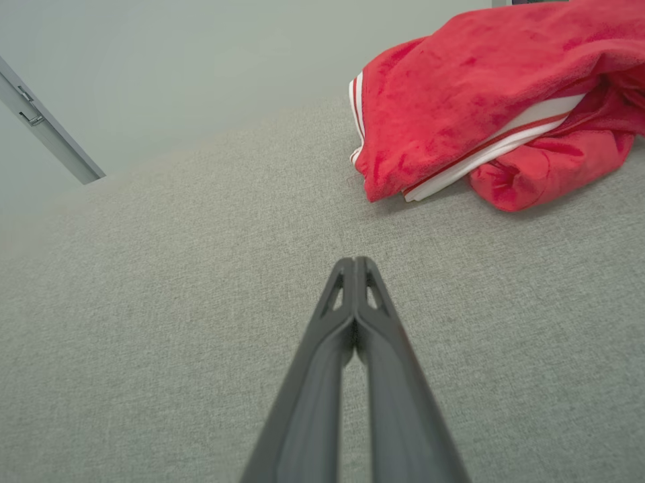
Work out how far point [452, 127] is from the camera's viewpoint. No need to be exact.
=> 18 cm
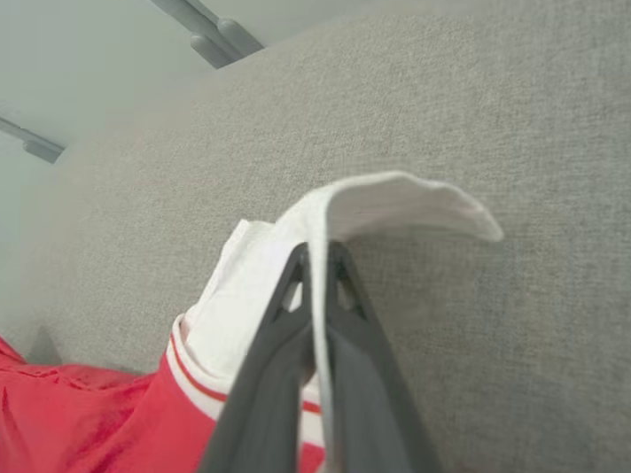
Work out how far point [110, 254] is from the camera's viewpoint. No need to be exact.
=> 30 cm
